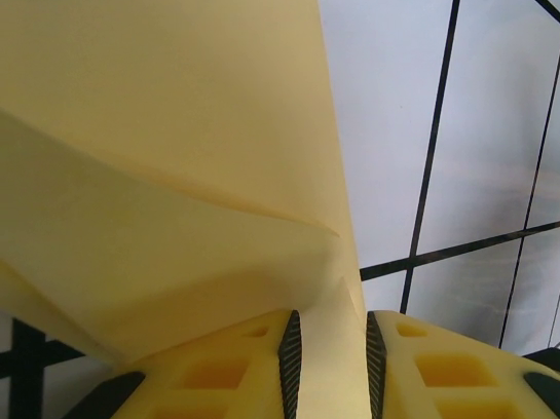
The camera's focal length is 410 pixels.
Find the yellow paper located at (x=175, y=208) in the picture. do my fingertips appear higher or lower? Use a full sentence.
The fingertips are lower in the picture.
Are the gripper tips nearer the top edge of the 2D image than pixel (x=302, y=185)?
No.
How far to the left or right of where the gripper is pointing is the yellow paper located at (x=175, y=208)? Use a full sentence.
Seen from the wrist camera, the yellow paper located at (x=175, y=208) is offset from the fingertips by 2.7 cm left.
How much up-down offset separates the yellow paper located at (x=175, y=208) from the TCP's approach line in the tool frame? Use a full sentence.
In the wrist camera image, the vertical offset of the yellow paper located at (x=175, y=208) from the gripper's pointing line is 3.7 cm up.
